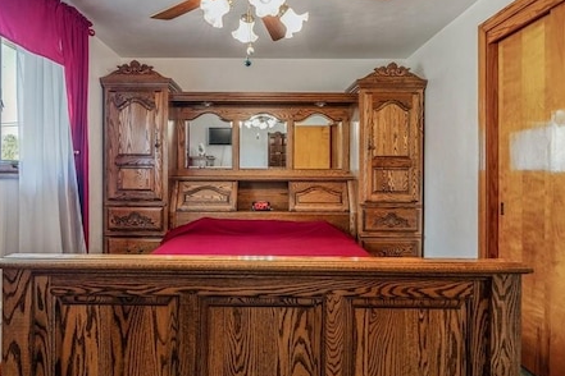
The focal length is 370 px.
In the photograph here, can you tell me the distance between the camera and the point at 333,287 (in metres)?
1.30

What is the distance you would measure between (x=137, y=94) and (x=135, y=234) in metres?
1.27

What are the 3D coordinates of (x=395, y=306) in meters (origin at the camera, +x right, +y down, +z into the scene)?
(0.38, 0.40, 1.32)

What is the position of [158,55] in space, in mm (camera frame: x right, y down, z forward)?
(-1253, -1333, 3631)

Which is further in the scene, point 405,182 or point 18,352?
point 405,182

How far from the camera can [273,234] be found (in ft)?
10.9

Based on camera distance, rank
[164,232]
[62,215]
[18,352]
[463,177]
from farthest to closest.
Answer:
[164,232], [463,177], [62,215], [18,352]

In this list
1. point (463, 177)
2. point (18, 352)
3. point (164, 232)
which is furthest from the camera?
point (164, 232)

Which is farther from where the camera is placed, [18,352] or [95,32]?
[95,32]

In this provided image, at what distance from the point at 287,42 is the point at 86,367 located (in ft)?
9.47

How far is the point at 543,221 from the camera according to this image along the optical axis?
213cm

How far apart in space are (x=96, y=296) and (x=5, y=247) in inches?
43.2

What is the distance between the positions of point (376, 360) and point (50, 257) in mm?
1179

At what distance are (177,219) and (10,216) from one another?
61.6 inches

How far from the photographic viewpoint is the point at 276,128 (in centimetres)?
374

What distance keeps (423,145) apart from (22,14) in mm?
3131

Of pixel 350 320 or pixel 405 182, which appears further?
pixel 405 182

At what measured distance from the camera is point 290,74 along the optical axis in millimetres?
3805

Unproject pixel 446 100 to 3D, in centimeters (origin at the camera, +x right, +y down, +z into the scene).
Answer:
(131, -71, 305)

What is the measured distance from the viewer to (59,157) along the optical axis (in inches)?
90.1

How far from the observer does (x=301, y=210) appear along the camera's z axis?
3599mm

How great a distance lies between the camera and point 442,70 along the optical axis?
3119 millimetres

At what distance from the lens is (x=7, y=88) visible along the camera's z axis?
2020mm
